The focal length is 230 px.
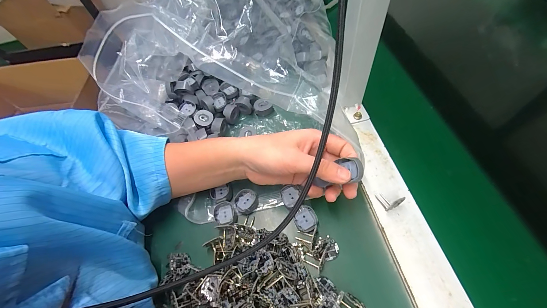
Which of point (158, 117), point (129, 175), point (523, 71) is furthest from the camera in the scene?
point (523, 71)

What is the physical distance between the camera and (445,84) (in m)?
0.528

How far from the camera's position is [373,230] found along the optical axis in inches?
9.95

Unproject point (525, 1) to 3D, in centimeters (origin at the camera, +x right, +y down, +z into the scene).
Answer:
(47.8, -28.9, 44.0)

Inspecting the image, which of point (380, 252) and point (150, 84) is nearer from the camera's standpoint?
point (380, 252)

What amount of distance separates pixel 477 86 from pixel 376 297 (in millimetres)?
570

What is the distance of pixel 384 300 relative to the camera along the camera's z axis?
0.734ft

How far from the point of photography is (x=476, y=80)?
0.534 m

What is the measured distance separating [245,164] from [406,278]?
19.6 centimetres

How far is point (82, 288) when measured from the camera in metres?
0.181

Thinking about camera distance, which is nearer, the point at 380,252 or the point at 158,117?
the point at 380,252

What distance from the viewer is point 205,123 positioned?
1.115 ft

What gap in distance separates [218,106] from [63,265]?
248 millimetres

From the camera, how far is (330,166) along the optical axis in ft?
0.690

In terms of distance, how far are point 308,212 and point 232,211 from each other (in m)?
0.091

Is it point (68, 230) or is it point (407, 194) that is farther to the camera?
point (407, 194)

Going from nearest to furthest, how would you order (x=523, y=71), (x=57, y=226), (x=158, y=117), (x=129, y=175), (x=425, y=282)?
(x=57, y=226) < (x=425, y=282) < (x=129, y=175) < (x=158, y=117) < (x=523, y=71)

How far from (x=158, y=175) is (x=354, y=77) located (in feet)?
0.876

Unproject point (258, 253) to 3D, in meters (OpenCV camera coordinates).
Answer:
(-0.015, 0.101, 0.233)

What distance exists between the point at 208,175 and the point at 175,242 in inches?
3.85

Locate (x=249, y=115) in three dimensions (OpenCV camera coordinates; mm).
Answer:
(-37, -61, 362)

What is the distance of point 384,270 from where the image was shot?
23.5 centimetres

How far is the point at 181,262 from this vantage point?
25.7 centimetres
